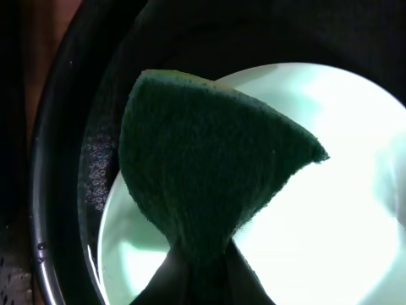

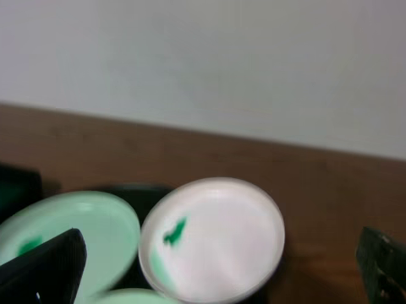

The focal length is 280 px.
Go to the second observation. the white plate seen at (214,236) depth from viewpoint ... 370 mm
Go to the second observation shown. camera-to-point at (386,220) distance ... 416 mm
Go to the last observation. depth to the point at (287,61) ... 522 mm
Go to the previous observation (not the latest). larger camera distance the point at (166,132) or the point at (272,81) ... the point at (272,81)
